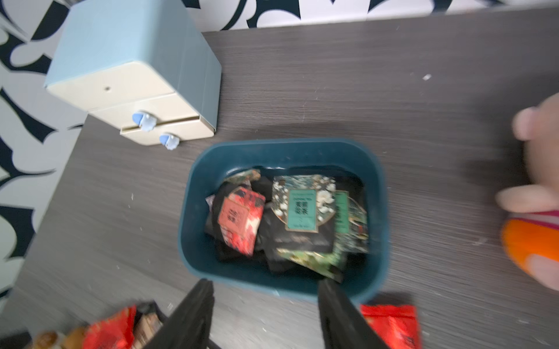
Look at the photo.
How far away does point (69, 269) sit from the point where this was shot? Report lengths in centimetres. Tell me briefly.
The distance from the camera to point (69, 269) is 38.6 cm.

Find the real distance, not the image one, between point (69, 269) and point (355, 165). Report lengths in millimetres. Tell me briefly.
Point (69, 269) and point (355, 165) sit about 554 mm from each other.

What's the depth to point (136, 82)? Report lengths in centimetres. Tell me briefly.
The estimated depth of point (136, 82) from the camera is 24.6 cm.

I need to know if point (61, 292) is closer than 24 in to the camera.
yep

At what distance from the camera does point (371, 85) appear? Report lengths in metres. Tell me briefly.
The distance between the lens and point (371, 85) is 0.307 m.

